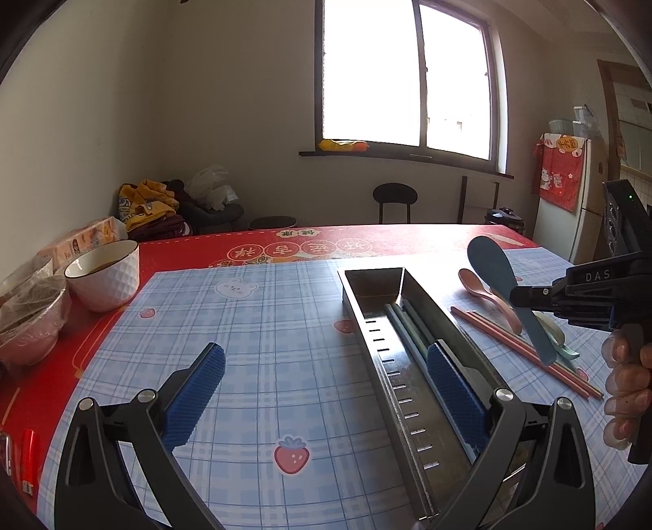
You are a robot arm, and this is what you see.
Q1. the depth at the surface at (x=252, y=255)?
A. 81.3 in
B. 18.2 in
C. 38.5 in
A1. B.

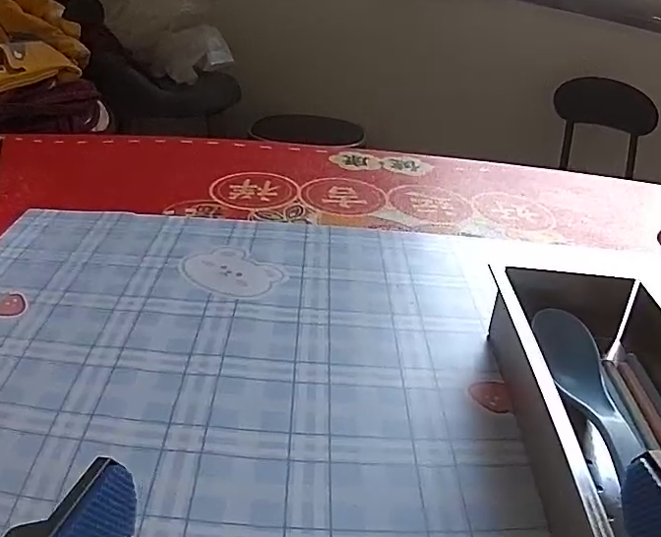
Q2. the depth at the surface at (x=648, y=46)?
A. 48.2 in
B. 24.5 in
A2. A.

